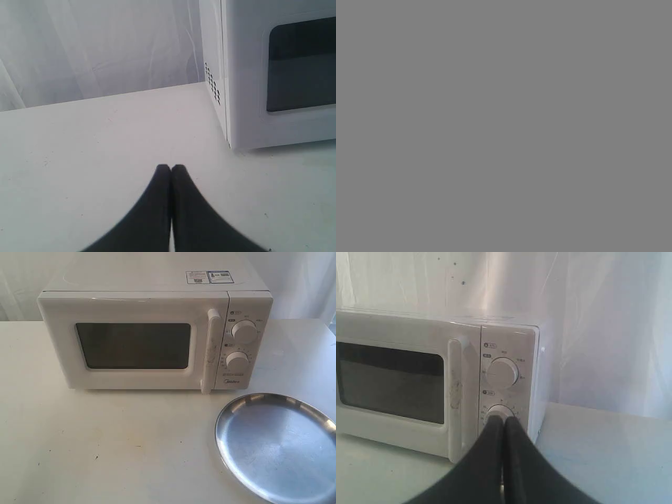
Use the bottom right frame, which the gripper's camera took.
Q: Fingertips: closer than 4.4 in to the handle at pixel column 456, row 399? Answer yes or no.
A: No
